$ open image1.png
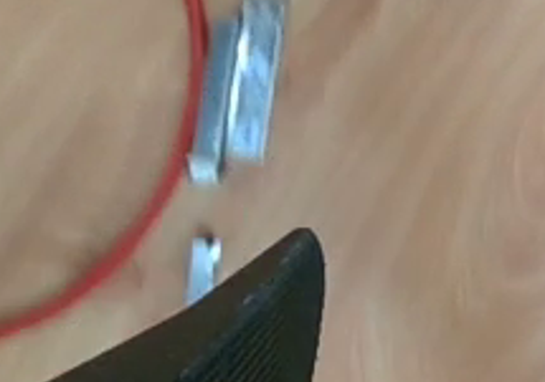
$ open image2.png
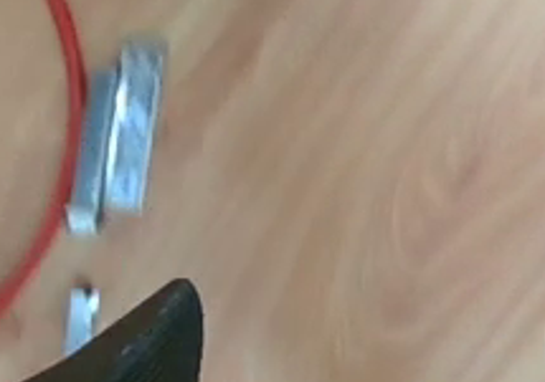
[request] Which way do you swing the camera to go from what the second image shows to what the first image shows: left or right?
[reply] left
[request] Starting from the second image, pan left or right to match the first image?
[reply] left
